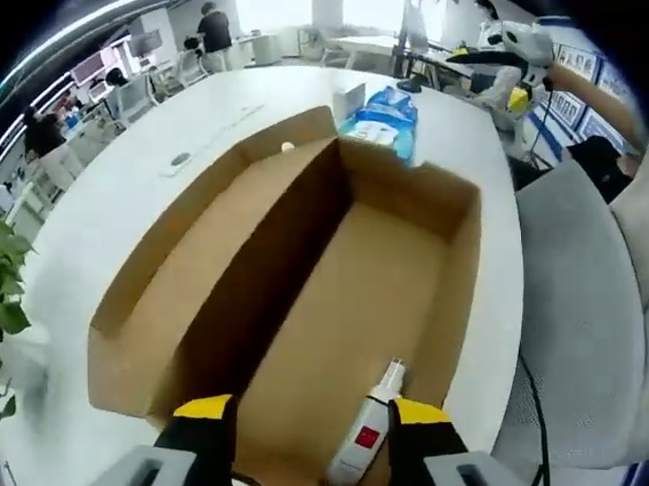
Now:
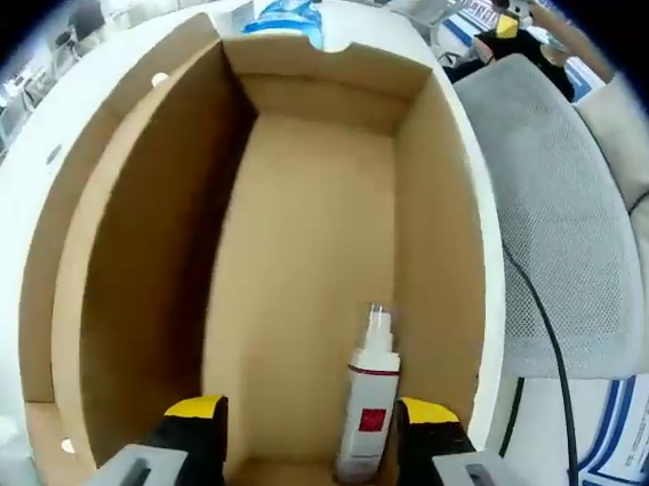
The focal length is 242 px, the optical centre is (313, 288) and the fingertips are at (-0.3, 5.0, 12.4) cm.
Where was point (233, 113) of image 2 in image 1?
[336, 196]
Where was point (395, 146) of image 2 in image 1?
[447, 248]
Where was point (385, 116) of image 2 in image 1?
[443, 223]
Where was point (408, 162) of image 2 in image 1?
[450, 262]
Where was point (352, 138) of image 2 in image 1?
[418, 235]
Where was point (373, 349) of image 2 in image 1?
[386, 387]
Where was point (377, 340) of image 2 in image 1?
[391, 381]
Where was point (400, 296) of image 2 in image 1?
[417, 357]
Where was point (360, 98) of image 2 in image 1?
[427, 206]
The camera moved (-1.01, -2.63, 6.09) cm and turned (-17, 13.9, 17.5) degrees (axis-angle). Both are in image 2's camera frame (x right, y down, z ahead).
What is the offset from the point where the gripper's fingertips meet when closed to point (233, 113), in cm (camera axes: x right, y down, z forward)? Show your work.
Match in image 1: (336, 196)
Lens distortion: too large to triangulate
Estimated depth ≈ 14.8 cm
Right of the camera ≈ -6.4 cm
Down from the camera ≈ -14.1 cm
From the fingertips = (right, down, depth) - fingertips = (-6.4, -14.1, 14.8) - (-0.3, 5.0, 12.4) = (-6.1, -19.1, 2.4) cm
Between the fingers? no
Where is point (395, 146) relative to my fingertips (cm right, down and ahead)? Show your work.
Match in image 1: (447, 248)
Lens distortion: too large to triangulate
Estimated depth ≈ 17.7 cm
Right of the camera ≈ 7.3 cm
Down from the camera ≈ -12.6 cm
From the fingertips = (right, down, depth) - fingertips = (7.3, -12.6, 17.7) - (-0.3, 5.0, 12.4) = (7.6, -17.6, 5.3) cm
Between the fingers? no
